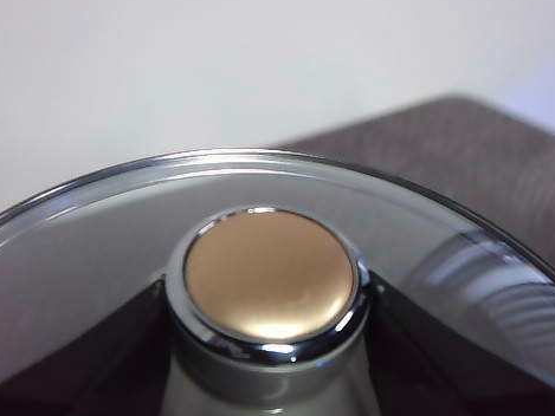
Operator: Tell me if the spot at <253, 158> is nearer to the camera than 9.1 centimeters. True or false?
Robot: False
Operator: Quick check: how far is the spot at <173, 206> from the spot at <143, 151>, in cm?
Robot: 68.6 centimeters
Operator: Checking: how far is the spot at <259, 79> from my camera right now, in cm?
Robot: 88.9 centimeters
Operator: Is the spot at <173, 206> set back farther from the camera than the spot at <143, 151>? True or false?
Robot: False
